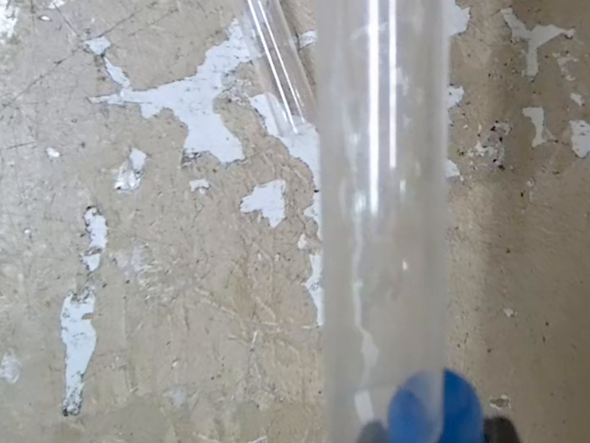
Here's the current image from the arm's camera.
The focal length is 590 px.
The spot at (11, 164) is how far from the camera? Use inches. 8.4 inches
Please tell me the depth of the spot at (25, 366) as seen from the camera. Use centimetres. 23.2 centimetres
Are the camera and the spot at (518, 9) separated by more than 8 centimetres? Yes
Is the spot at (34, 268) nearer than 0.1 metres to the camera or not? No
